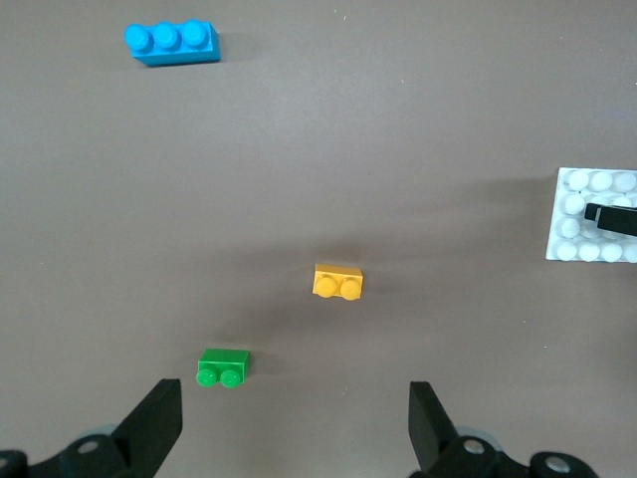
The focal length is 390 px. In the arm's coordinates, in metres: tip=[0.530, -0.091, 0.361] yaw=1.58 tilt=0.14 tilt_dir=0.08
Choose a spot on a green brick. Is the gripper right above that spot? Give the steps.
Green brick: pixel (222, 365)
Going straight down, the gripper lands at: (310, 227)
Error right in the picture ≈ -0.123 m
Error up in the picture ≈ -0.178 m
Picture right, in the arm's axes = (cos(yaw), sin(yaw)) = (cos(1.58), sin(1.58)) = (-0.009, 1.000)
Picture up, in the arm's axes = (-sin(yaw), cos(yaw)) = (-1.000, -0.009)
Move = error right * picture right + error up * picture up = -0.123 * (-0.009, 1.000) + (-0.178) * (-1.000, -0.009) = (0.179, -0.121) m
Goal = tip + move = (0.530, -0.091) + (0.179, -0.121) = (0.709, -0.212) m
Length of the move = sqrt(0.179^2 + (-0.121)^2) = 0.216 m
Lined up (within 0.02 m)? 0.216 >= 0.02, so no
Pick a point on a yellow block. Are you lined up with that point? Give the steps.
Yellow block: pixel (334, 281)
Going straight down, the gripper lands at: (310, 227)
Error right in the picture ≈ 0.030 m
Error up in the picture ≈ -0.061 m
Picture right, in the arm's axes = (cos(yaw), sin(yaw)) = (cos(1.58), sin(1.58)) = (-0.009, 1.000)
Picture up, in the arm's axes = (-sin(yaw), cos(yaw)) = (-1.000, -0.009)
Move = error right * picture right + error up * picture up = 0.030 * (-0.009, 1.000) + (-0.061) * (-1.000, -0.009) = (0.061, 0.031) m
Goal = tip + move = (0.530, -0.091) + (0.061, 0.031) = (0.591, -0.060) m
Length of the move = sqrt(0.061^2 + 0.031^2) = 0.068 m
Lined up (within 0.02 m)? 0.068 >= 0.02, so no
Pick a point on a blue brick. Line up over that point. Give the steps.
Blue brick: pixel (191, 42)
Going straight down, the gripper lands at: (310, 227)
Error right in the picture ≈ -0.129 m
Error up in the picture ≈ 0.222 m
Picture right, in the arm's axes = (cos(yaw), sin(yaw)) = (cos(1.58), sin(1.58)) = (-0.009, 1.000)
Picture up, in the arm's axes = (-sin(yaw), cos(yaw)) = (-1.000, -0.009)
Move = error right * picture right + error up * picture up = -0.129 * (-0.009, 1.000) + 0.222 * (-1.000, -0.009) = (-0.221, -0.131) m
Goal = tip + move = (0.530, -0.091) + (-0.221, -0.131) = (0.309, -0.222) m
Length of the move = sqrt((-0.221)^2 + (-0.131)^2) = 0.257 m
Lined up already (within 0.02 m)? 0.257 >= 0.02, so no
